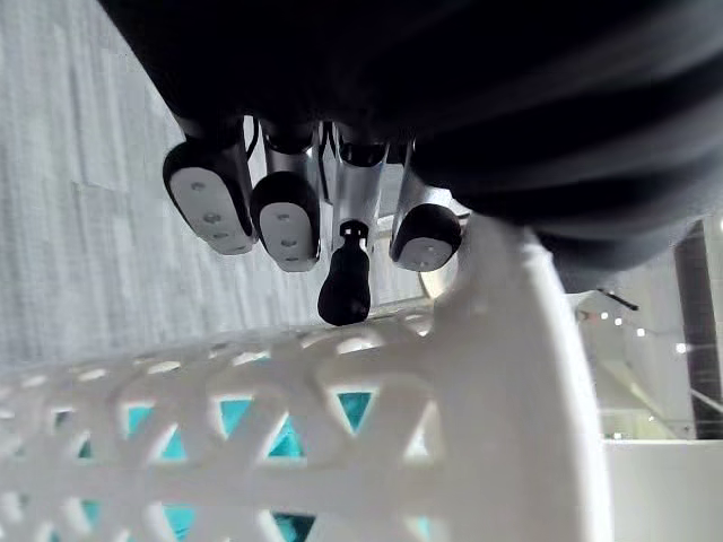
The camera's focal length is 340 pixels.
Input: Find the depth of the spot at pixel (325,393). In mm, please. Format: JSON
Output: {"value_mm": 81}
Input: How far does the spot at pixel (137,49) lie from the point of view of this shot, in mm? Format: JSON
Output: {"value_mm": 62}
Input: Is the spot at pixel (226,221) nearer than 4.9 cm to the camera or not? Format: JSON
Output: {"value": false}
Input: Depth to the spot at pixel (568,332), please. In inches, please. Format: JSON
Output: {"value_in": 2.4}
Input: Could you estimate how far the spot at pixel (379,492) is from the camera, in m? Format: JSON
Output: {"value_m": 0.068}
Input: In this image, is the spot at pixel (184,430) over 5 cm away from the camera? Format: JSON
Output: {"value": true}
